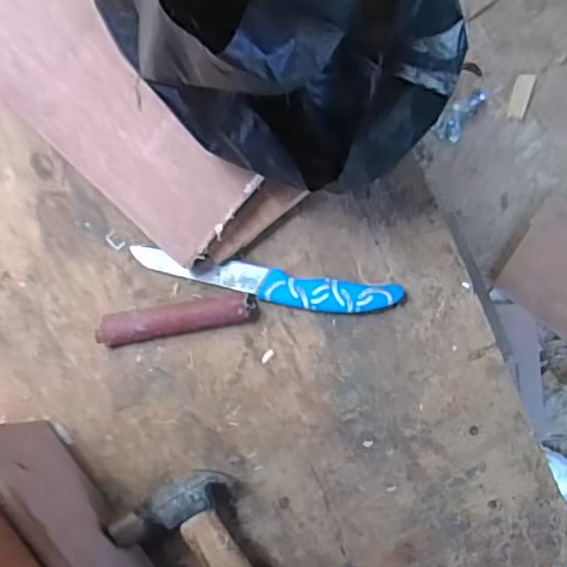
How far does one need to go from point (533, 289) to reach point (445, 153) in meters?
0.32

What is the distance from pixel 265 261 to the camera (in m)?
0.46

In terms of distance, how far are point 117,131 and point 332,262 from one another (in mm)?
155

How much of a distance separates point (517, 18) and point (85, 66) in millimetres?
1070

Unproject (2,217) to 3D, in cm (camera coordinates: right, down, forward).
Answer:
(-17.9, -3.4, 47.2)

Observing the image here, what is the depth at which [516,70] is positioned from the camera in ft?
4.16

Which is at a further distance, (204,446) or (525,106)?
(525,106)

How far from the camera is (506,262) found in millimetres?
1205

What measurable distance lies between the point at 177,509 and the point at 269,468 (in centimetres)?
7.0

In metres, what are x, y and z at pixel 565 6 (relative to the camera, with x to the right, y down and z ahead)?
(0.550, -0.514, 1.259)

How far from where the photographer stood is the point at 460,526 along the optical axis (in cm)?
41.4

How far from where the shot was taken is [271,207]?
447mm

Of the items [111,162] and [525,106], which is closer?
[111,162]

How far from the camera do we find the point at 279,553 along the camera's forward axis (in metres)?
0.42

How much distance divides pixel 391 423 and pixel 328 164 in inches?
7.01

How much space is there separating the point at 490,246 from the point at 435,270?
0.82m

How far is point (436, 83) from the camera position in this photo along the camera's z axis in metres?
0.34

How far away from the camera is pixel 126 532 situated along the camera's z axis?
397 millimetres

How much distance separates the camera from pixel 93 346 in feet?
1.49

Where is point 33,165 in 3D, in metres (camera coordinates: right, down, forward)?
(-0.158, -0.068, 0.476)
